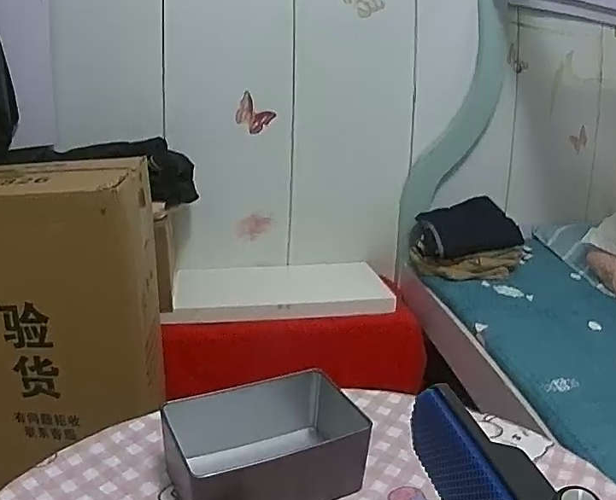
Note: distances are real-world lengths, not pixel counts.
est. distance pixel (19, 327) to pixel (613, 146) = 6.9 ft
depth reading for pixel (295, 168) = 5.5 ft
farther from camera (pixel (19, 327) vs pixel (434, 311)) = Pixel (434, 311)
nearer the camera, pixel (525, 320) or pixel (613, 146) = Pixel (525, 320)
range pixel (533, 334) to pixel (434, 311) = 1.1 ft
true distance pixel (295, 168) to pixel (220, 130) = 0.9 ft
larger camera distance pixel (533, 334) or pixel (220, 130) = Pixel (220, 130)
